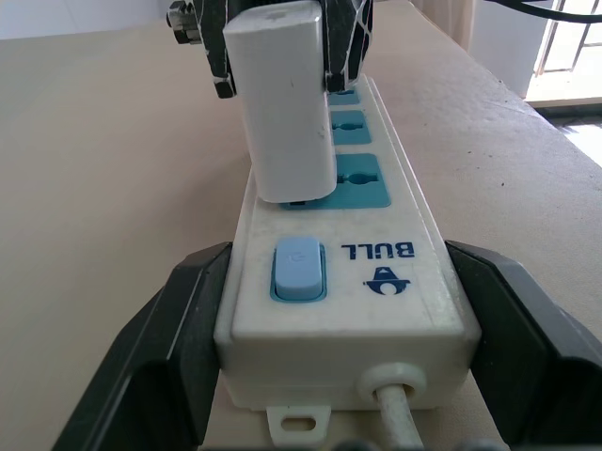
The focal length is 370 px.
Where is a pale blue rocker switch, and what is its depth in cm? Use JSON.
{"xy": [298, 269], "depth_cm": 8.5}
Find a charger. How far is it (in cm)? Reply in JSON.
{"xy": [283, 102], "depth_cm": 8.8}
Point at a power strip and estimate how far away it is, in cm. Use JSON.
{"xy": [343, 281], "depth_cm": 8.6}
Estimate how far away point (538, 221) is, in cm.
14.8
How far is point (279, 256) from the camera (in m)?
0.089
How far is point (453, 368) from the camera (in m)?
0.080
